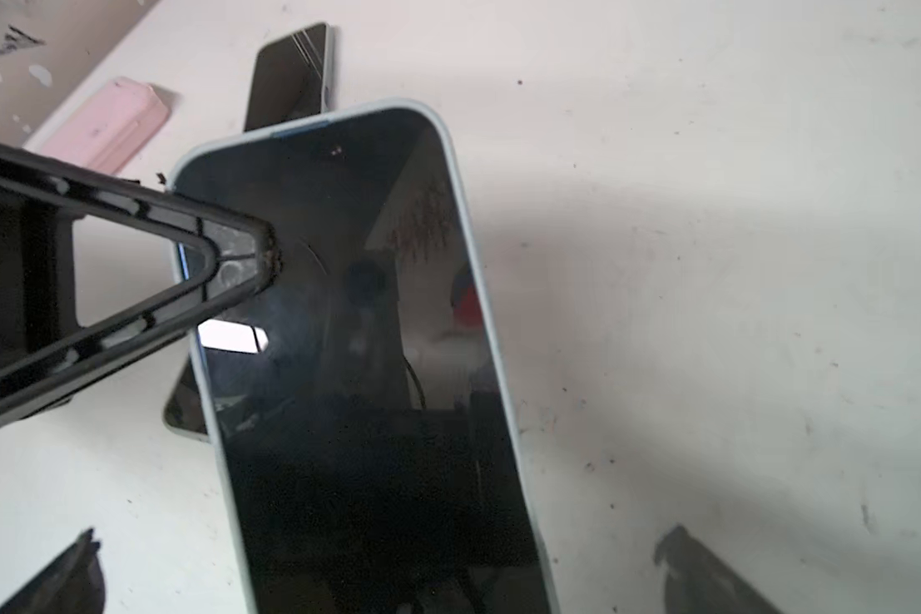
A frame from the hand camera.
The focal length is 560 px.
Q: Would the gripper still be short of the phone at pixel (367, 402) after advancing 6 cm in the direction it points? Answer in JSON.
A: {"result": false}
